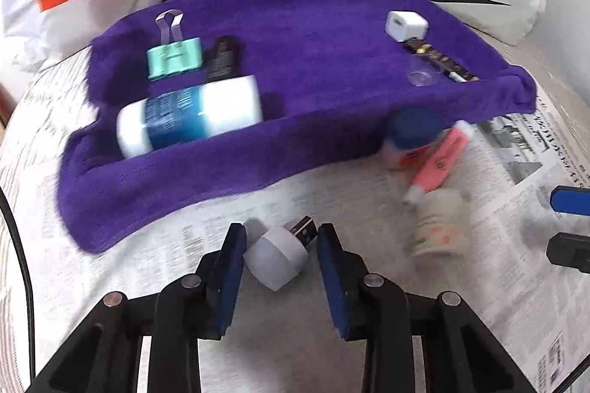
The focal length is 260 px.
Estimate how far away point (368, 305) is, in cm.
7.2
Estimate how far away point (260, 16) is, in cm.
24.0
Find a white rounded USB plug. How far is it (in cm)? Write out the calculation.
Pixel: (281, 252)
Opposite edges: (267, 230), (302, 269)
Size in the image = sqrt((302 - 267)^2 + (269 - 230)^2) = 52 px
Real size ≈ 2.2 cm
Distance = focal length * real size / size in the image = 260 * 2.2 / 52 = 11.0 cm
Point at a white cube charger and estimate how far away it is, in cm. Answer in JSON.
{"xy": [405, 25], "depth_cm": 20.2}
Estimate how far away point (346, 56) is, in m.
0.202
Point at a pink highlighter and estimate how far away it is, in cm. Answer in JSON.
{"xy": [435, 166], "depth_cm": 13.5}
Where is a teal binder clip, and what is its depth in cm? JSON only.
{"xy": [173, 59], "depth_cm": 18.7}
